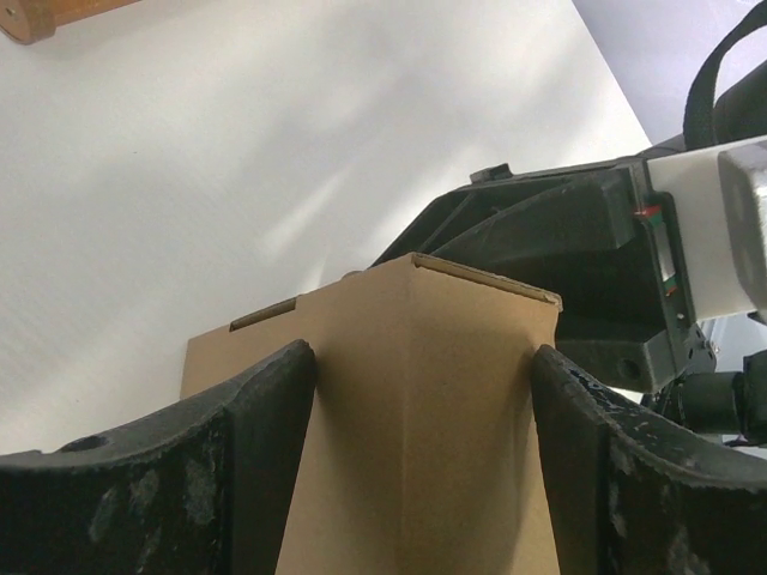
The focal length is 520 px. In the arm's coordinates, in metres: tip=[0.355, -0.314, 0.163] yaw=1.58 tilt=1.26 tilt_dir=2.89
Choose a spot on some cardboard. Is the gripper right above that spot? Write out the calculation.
Cardboard: pixel (420, 497)
Where the gripper would land: (420, 351)
Error right in the image ≈ -0.017 m
Error up in the image ≈ -0.037 m
Image right, in the arm's axes = (cos(yaw), sin(yaw)) = (cos(1.58), sin(1.58)) = (-0.009, 1.000)
Image up, in the arm's axes = (-sin(yaw), cos(yaw)) = (-1.000, -0.009)
Move = error right × image right + error up × image up = -0.017 × (-0.009, 1.000) + (-0.037) × (-1.000, -0.009) = (0.037, -0.017) m
Goal = tip + move = (0.355, -0.314) + (0.037, -0.017) = (0.392, -0.331) m
Distance to move = √(0.037² + (-0.017)²) = 0.041 m
Lined up (within 0.02 m)? 0.041 ≥ 0.02, so no
